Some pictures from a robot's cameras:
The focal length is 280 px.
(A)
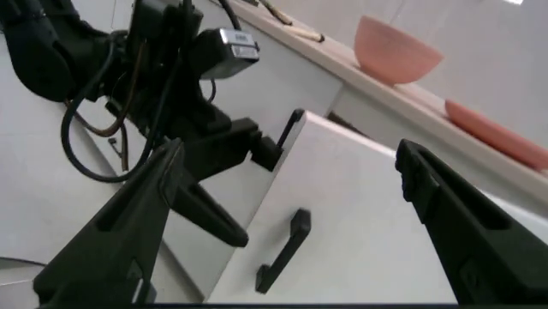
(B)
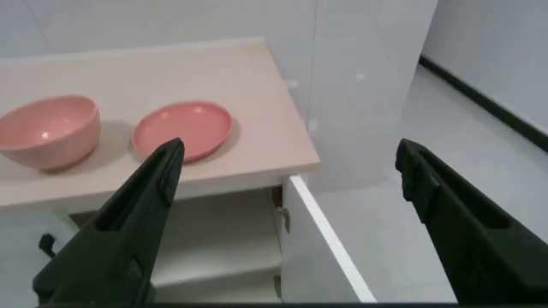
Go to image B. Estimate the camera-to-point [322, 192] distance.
134.3 cm
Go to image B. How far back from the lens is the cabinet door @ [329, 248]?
34.2 cm
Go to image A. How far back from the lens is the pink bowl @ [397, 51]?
38.9 cm
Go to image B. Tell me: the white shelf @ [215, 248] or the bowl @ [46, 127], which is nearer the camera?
The bowl
